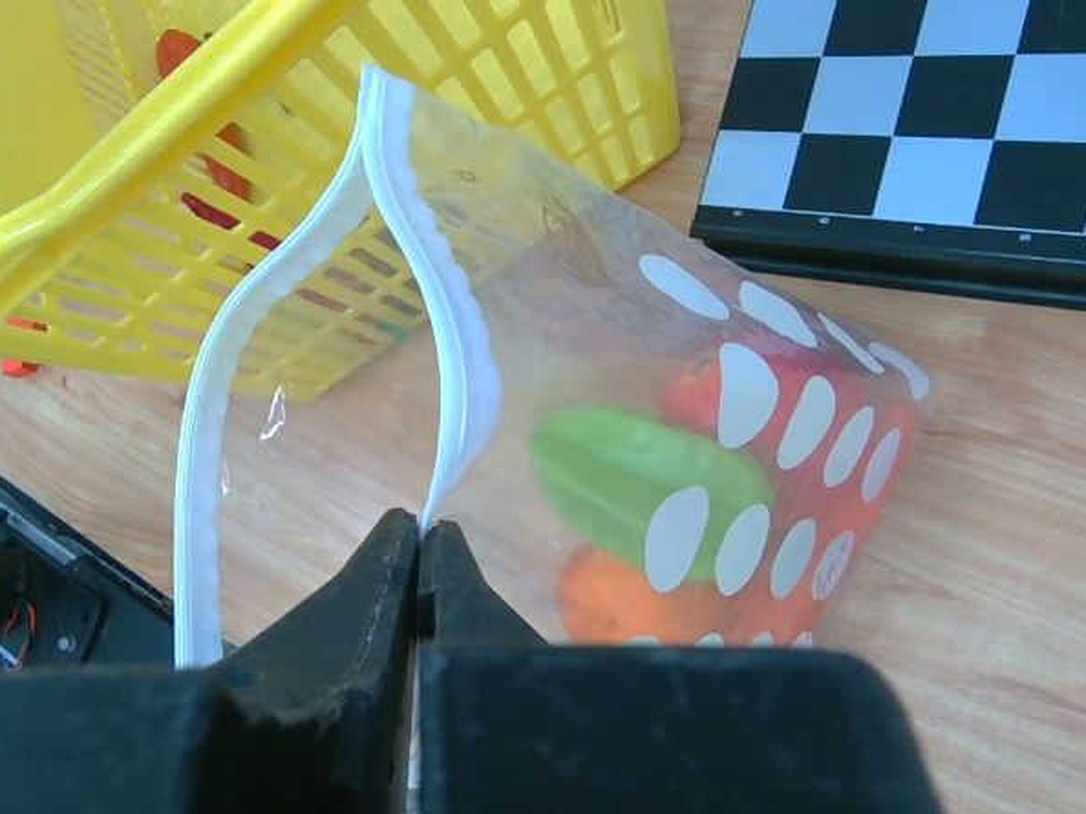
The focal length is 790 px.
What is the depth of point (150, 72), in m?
0.542
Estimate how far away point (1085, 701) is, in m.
0.288
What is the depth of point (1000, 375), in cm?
31.9
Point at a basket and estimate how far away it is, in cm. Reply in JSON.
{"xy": [17, 156], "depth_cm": 37.3}
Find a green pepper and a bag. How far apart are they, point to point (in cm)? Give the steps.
Green pepper: at (613, 461), depth ≈ 18.0 cm
Bag: at (629, 412), depth ≈ 18.3 cm
Offset across the image ≈ 1.2 cm
Depth offset = 18.3 - 18.0 = 0.3 cm
Total distance = √(offset across the image² + depth offset²) = √(1.2² + 0.3²) = 1.2 cm
